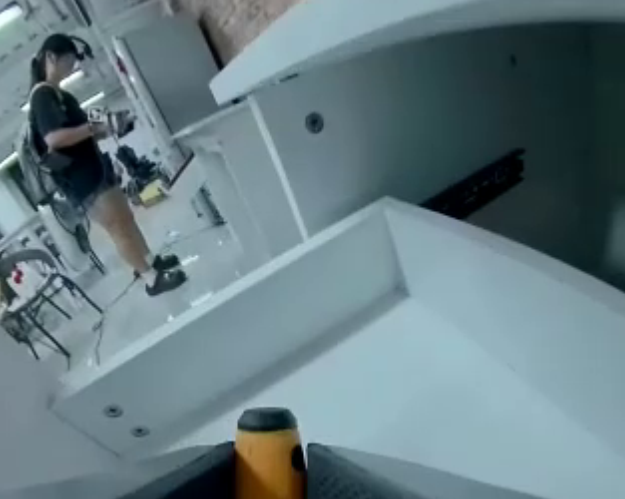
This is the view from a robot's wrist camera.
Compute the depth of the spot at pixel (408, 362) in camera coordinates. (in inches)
7.7 in

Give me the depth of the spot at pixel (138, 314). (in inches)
65.4 in

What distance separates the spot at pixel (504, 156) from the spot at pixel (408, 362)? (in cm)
26.5 cm

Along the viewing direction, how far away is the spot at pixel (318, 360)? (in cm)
21.9 cm

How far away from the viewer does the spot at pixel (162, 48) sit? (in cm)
168.1 cm

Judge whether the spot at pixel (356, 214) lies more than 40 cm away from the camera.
no

